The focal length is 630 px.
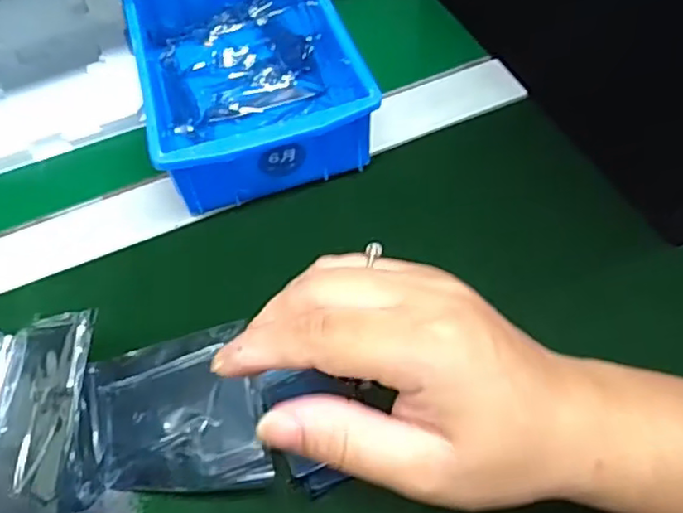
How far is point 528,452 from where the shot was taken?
205mm

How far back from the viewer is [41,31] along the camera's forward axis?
0.492 metres

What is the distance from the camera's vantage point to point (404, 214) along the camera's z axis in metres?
0.451

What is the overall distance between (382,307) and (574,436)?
0.076m

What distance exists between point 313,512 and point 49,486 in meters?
0.122

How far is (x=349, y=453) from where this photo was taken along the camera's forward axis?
0.202 m

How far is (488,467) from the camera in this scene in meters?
0.201

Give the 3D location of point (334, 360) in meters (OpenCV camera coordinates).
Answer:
(-0.002, 0.031, 0.198)

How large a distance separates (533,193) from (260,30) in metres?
0.236

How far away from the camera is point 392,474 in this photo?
0.659ft

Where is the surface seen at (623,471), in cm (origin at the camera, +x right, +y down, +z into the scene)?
(9.3, 7.0, 21.7)

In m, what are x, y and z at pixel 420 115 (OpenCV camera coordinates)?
(0.054, -0.097, 0.429)

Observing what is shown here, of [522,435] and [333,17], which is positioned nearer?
[522,435]

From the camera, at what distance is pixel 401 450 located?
0.656 feet

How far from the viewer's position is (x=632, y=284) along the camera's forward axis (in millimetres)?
380

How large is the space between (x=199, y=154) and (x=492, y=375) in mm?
211

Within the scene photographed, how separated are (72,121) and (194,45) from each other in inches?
4.16

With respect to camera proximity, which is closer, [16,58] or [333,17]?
[333,17]

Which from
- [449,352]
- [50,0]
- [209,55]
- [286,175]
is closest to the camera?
[449,352]

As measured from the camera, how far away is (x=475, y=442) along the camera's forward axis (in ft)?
0.649

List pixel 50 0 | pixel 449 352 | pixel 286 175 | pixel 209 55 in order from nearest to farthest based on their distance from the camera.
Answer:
pixel 449 352
pixel 286 175
pixel 209 55
pixel 50 0

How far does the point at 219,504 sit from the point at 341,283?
6.06 inches

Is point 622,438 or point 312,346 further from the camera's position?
point 622,438
